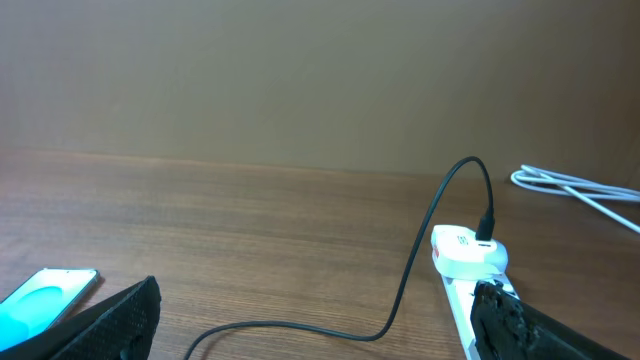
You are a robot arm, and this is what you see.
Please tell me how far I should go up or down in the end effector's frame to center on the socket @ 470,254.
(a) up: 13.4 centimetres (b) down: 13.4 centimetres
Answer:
(b)
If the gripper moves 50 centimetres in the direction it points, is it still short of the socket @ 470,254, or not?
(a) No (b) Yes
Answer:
(a)
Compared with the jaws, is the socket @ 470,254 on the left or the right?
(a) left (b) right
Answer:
(b)
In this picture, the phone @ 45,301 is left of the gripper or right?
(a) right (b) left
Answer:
(b)
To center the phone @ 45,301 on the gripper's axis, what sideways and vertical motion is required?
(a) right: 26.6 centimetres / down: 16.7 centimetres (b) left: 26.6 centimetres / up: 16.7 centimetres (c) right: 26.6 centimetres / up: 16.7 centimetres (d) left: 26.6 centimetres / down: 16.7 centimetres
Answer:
(d)
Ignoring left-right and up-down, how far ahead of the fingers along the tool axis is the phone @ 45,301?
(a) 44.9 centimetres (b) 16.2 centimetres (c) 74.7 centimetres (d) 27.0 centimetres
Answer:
(b)
